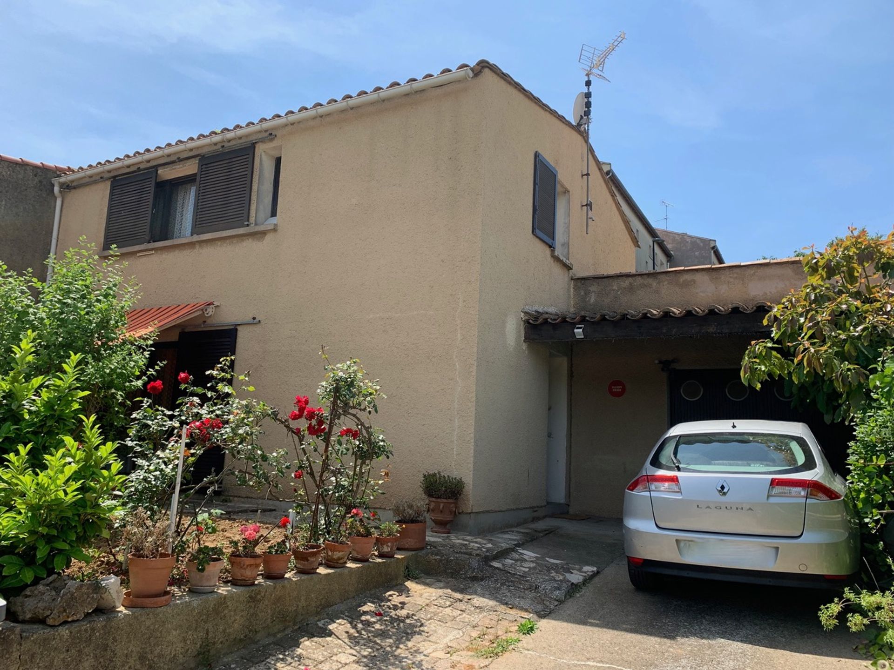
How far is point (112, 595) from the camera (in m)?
3.883
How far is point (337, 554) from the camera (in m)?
5.672
